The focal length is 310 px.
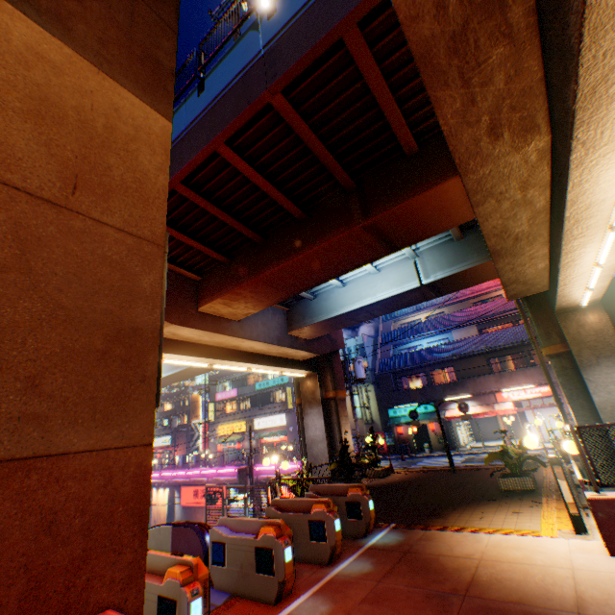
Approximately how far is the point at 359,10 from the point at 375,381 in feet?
105

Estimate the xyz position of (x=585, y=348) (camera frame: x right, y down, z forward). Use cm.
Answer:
(1116, 164, 1234)

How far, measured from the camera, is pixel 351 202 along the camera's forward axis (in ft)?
28.3

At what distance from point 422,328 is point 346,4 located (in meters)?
29.2

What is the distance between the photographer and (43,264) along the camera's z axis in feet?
6.07

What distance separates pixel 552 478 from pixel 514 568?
27.5ft

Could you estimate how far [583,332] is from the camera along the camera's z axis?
12477 millimetres

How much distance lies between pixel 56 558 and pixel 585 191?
828 centimetres

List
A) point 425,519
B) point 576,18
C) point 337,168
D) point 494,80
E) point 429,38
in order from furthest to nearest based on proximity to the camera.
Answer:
point 425,519 > point 337,168 > point 494,80 > point 429,38 > point 576,18

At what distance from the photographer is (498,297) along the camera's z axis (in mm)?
30703

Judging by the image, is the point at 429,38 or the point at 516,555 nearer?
the point at 429,38

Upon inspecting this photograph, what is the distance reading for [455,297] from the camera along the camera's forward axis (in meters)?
31.8

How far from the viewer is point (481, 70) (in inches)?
175

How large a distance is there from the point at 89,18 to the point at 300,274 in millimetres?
7948

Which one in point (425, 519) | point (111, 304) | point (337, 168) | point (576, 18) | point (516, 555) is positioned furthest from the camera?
point (425, 519)

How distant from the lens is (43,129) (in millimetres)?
2100

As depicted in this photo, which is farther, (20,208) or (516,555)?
(516,555)

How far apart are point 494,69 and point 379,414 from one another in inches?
1254

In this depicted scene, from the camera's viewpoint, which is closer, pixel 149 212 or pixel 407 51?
pixel 149 212

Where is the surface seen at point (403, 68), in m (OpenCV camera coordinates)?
(1.96, -4.88, 6.29)

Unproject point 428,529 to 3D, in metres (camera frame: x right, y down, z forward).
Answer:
(3.16, 5.83, 8.05)

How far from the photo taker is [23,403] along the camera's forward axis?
1585 mm

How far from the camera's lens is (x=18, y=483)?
1481mm
